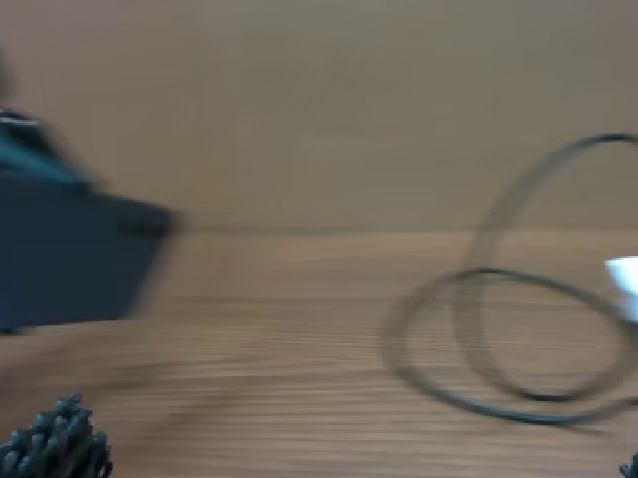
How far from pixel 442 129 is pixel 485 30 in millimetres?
108

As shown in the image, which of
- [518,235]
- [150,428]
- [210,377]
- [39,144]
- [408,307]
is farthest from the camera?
[518,235]

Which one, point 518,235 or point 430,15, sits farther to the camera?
point 518,235

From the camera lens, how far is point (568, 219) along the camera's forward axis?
571 millimetres

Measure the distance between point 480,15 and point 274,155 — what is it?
0.279 meters

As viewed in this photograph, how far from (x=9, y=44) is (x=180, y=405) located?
0.548m

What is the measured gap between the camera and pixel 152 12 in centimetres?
63.1

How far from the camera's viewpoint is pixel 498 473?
0.995ft

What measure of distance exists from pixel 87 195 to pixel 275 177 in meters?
0.397

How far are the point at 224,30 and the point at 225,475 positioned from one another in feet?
1.527

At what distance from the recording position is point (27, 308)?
0.283 metres

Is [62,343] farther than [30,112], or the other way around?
[30,112]

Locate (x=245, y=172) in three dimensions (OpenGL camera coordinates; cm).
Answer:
(-8.8, 8.2, -67.8)

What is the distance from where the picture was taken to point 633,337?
1.278 ft

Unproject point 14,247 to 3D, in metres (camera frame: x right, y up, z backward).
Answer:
(-0.139, -0.004, -0.264)

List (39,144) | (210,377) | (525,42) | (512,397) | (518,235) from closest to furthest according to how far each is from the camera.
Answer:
(39,144)
(512,397)
(210,377)
(525,42)
(518,235)

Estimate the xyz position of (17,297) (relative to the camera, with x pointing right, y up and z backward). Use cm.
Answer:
(-14.4, -2.8, -27.6)

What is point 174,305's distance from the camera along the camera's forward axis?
55.6 centimetres

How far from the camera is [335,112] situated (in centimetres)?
60.9

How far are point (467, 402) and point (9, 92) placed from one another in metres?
0.699

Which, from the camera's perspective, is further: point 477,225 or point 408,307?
point 477,225

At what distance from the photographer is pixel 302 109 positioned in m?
0.620

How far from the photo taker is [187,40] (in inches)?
24.83
